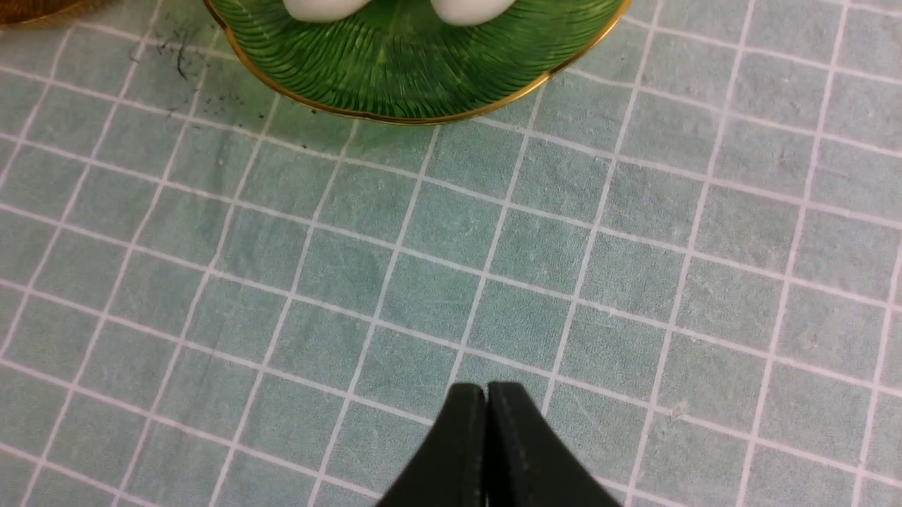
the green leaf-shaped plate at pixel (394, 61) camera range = 14 in.
